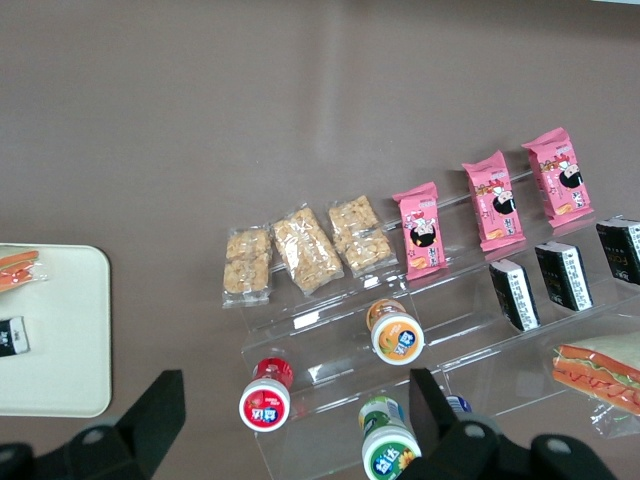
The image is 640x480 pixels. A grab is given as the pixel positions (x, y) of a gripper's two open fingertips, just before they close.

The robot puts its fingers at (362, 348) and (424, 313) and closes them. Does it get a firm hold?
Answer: Yes

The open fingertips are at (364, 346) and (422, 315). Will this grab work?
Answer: Yes

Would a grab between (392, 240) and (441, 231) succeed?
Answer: Yes

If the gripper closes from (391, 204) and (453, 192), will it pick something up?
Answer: No

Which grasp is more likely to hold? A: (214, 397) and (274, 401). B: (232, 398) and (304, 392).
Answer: B

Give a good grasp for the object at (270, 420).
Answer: [[237, 385], [299, 405]]

